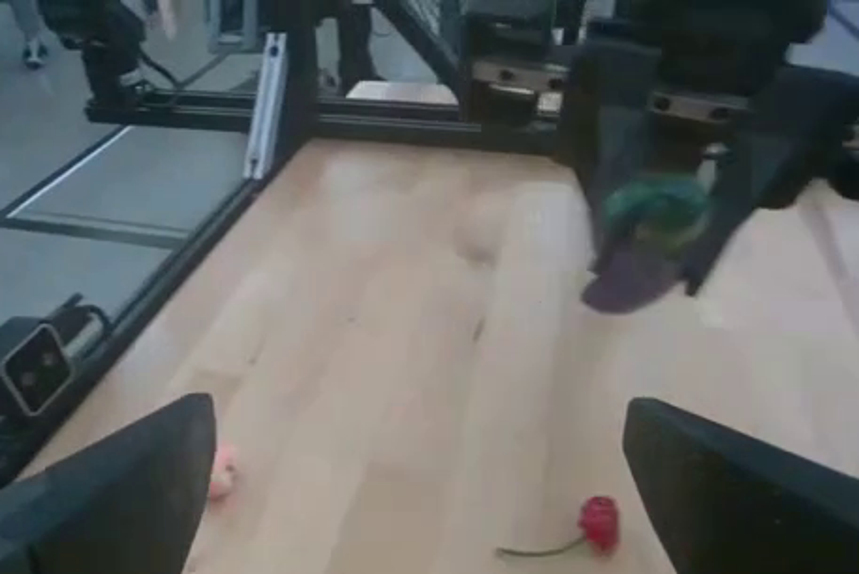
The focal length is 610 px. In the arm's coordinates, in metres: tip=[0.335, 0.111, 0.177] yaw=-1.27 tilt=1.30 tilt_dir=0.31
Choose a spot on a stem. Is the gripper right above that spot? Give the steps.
Stem: pixel (500, 552)
Where the gripper would land: below the image
Offset right in the image ≈ 0.049 m
Offset up in the image ≈ 0.096 m
Image right, in the arm's axes = (cos(yaw), sin(yaw)) = (cos(-1.27), sin(-1.27)) = (0.296, -0.955)
Image up, in the arm's axes = (-sin(yaw), cos(yaw)) = (0.955, 0.296)
Move = offset right · image right + offset up · image up = 0.049 · (0.296, -0.955) + 0.096 · (0.955, 0.296) = (0.106, -0.018) m
Target = tip + move = (0.335, 0.111) + (0.106, -0.018) = (0.441, 0.093) m
Distance to move = √(0.106² + (-0.018)²) = 0.108 m
Lined up (within 0.02 m)? 0.108 ≥ 0.02, so no
